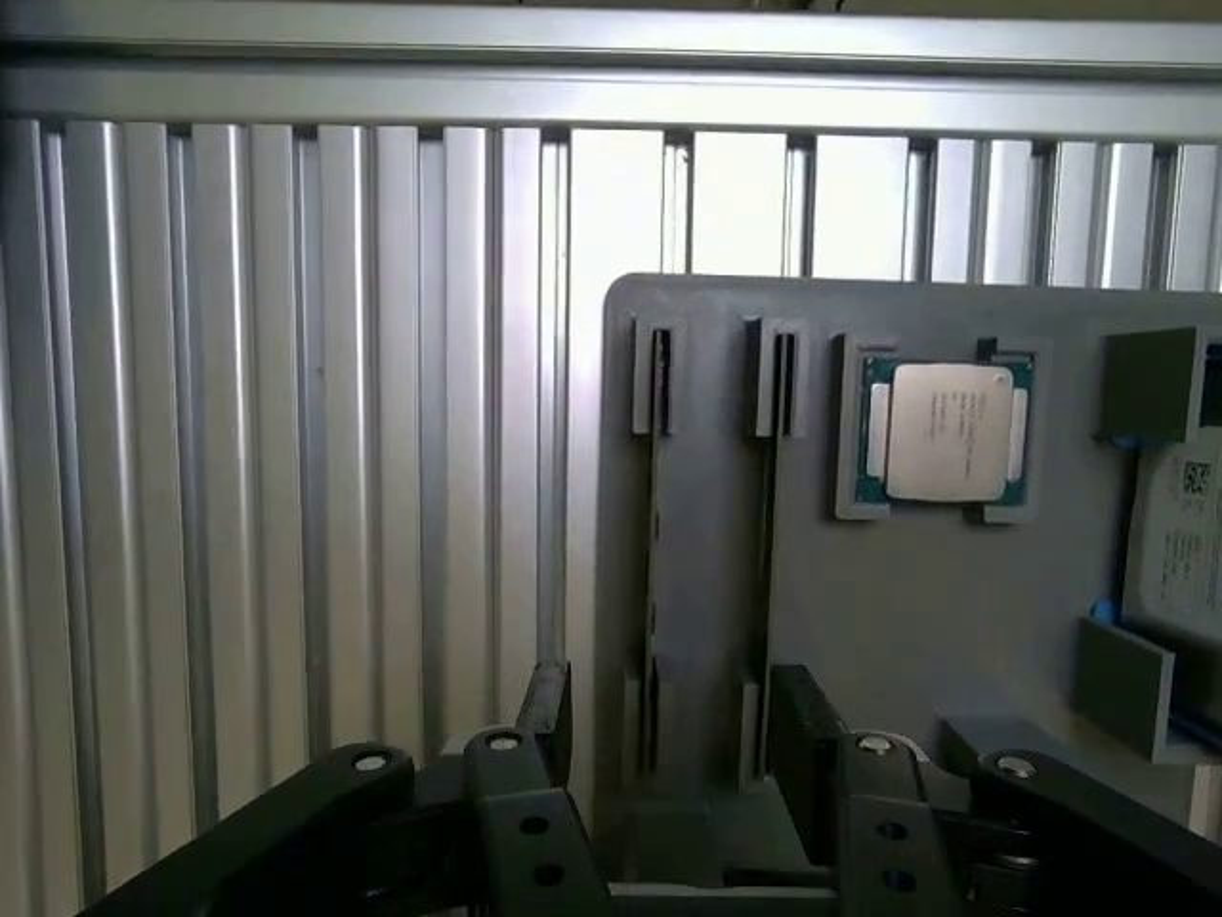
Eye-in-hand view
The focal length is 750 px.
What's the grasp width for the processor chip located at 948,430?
Maybe 1.5 in.
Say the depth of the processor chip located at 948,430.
9.0 in from the camera.
